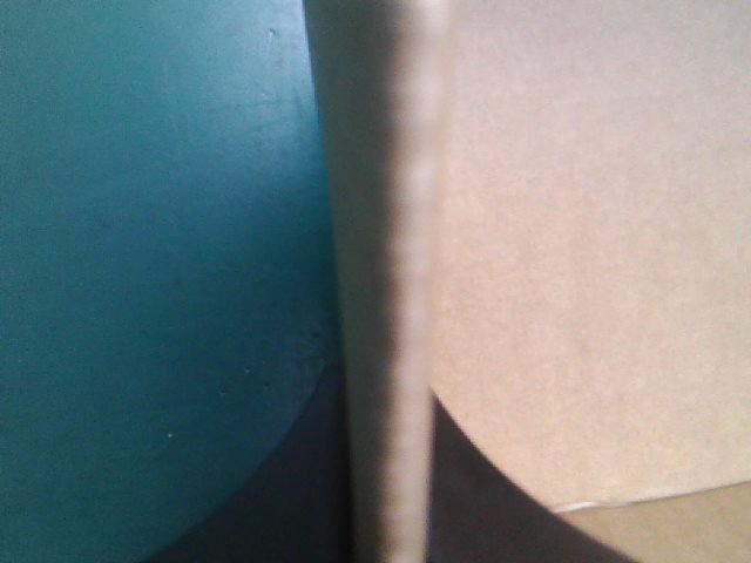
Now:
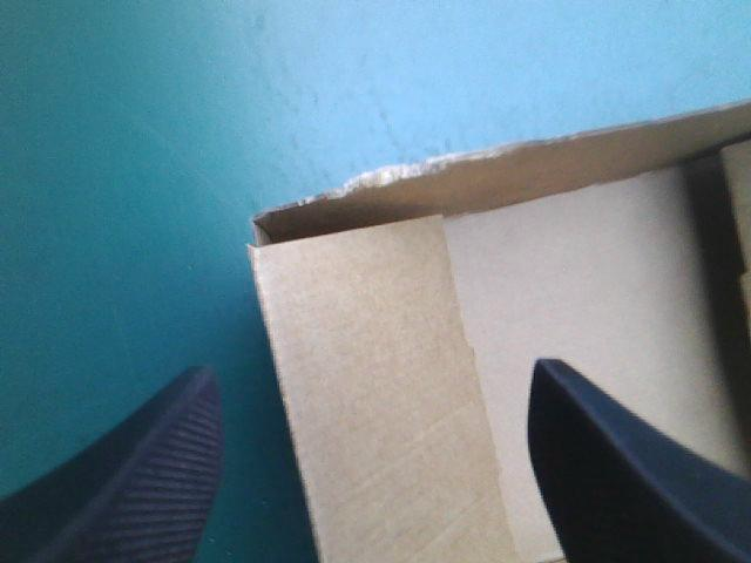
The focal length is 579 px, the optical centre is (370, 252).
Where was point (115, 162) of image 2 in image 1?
out of view
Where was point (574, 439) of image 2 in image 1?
on the gripper
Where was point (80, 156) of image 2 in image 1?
out of view
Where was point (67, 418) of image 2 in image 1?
[94, 209]
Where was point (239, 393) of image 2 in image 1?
[311, 222]
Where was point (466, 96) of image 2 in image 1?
out of view
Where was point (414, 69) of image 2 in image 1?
out of view
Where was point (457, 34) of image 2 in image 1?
out of view
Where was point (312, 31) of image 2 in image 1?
out of view
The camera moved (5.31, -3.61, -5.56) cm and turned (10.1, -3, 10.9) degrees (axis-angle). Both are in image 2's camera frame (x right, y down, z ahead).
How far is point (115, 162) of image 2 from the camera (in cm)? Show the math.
Match in image 1: out of view, so can't triangulate
Estimated depth ≈ 27.3 cm
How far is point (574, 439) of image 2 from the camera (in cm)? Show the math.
Match in image 1: it moves with the camera, so can't triangulate
Estimated depth ≈ 9.7 cm
